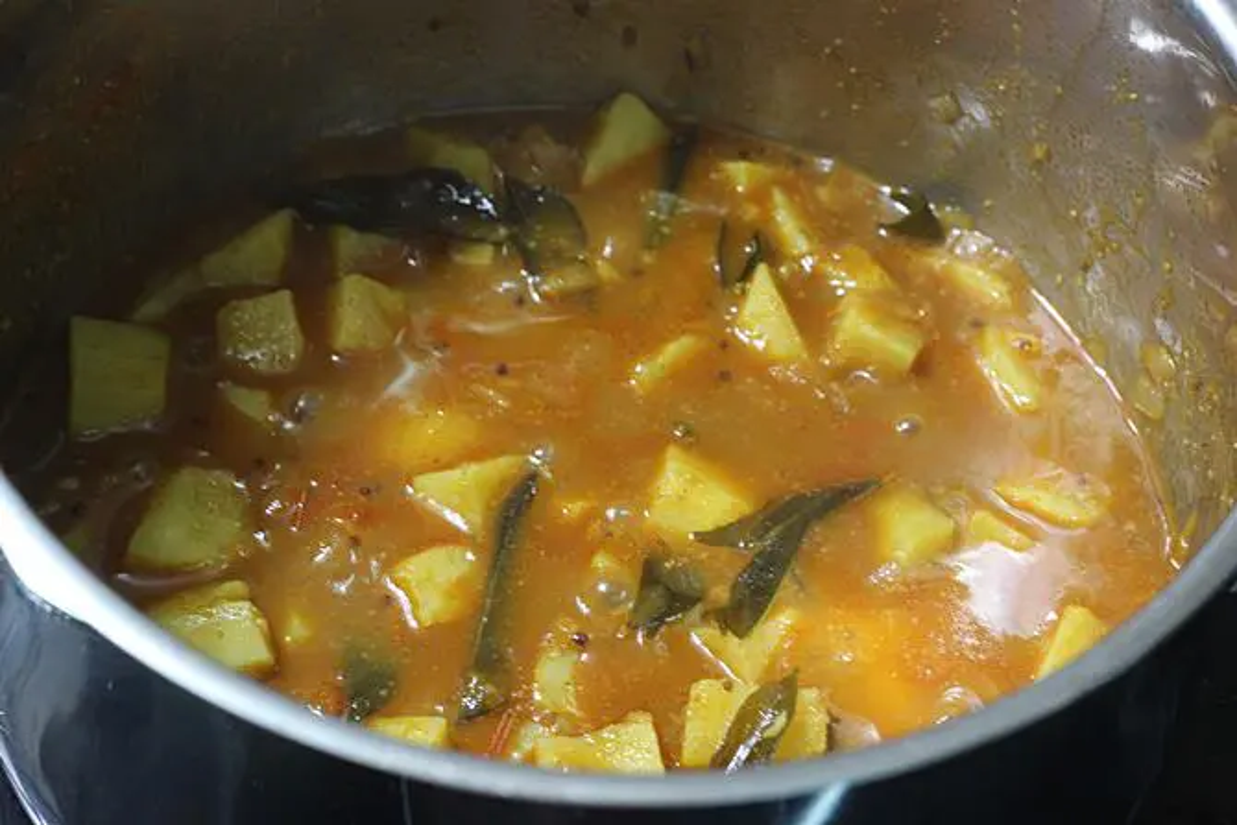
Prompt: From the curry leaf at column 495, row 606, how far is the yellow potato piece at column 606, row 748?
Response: approx. 3 cm

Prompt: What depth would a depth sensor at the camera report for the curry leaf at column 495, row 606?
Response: approx. 40 cm

